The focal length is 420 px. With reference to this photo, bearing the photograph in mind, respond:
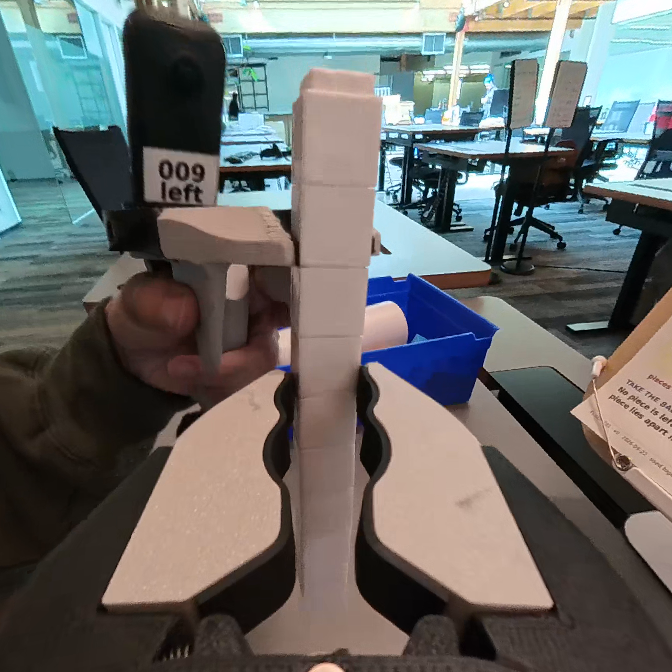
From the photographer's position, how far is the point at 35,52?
490.5 cm

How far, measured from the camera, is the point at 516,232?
4100 mm

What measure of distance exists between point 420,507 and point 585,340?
8.287ft

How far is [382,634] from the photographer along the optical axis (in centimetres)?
26.7

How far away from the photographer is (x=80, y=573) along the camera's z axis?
0.06 meters

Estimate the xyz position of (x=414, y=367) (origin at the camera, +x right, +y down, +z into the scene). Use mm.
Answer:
(86, 40, 462)

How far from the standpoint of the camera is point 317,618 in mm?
277

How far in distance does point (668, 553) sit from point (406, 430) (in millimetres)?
372

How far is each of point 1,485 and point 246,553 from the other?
302 mm

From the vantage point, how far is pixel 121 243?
17.3 cm

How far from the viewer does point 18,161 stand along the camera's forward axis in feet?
16.02

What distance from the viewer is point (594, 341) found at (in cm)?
224.3

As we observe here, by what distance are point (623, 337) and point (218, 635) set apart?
8.806 ft

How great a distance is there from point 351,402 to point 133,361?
0.528 feet

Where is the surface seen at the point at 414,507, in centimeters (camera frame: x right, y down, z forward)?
(1.5, 3.3, 7.5)

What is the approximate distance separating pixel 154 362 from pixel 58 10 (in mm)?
7012

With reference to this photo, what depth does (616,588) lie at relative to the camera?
0.06 metres

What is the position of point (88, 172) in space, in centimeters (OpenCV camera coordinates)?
(-64.3, -40.9, 115.8)
